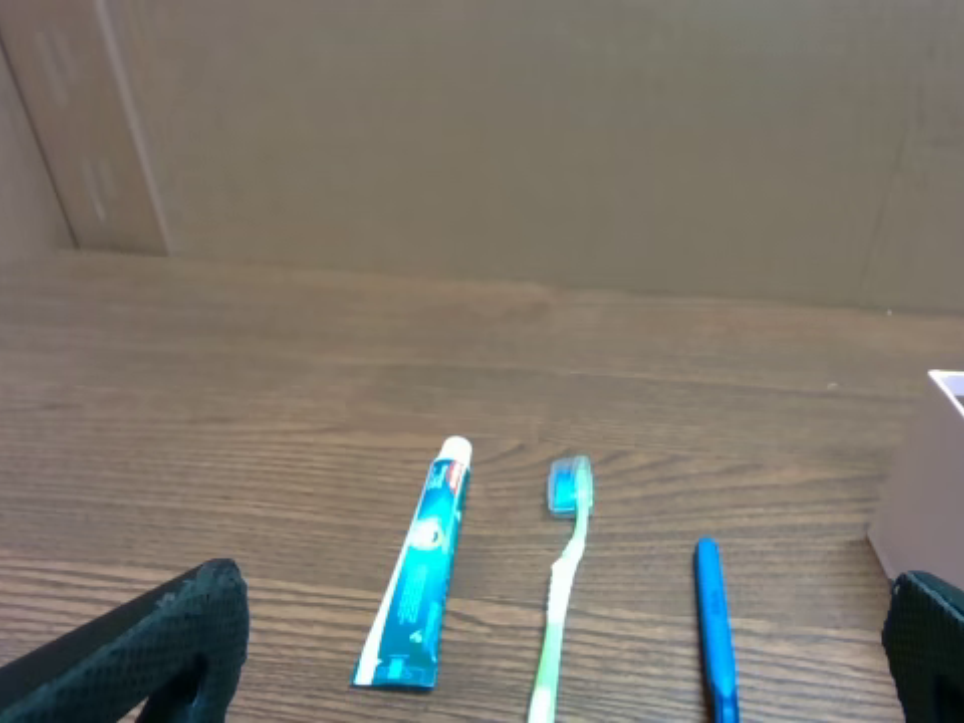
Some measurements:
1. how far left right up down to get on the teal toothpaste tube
Left: 2.7 inches, down: 5.9 inches
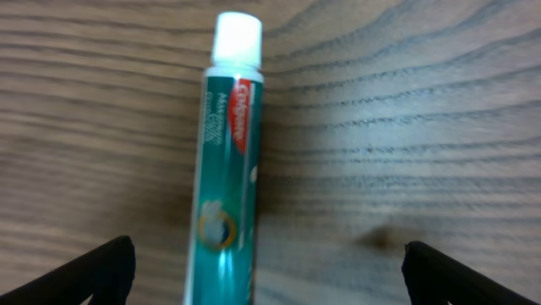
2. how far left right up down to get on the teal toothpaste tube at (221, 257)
Left: 0.7 inches, down: 0.3 inches
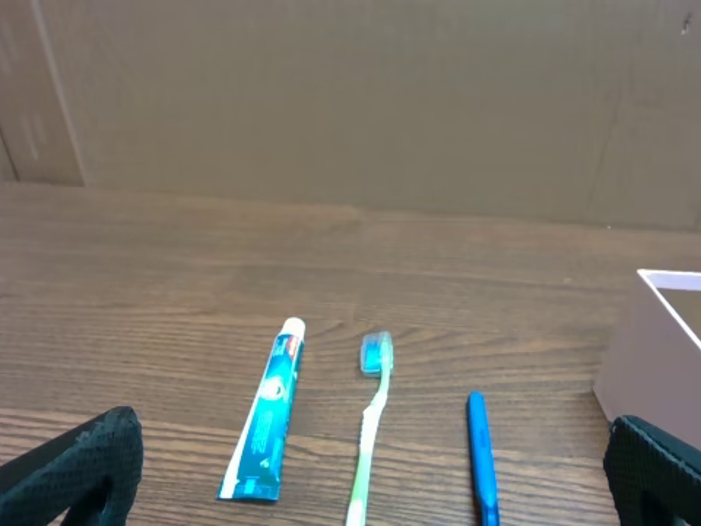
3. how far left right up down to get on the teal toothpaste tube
Left: 2.8 inches, down: 6.0 inches
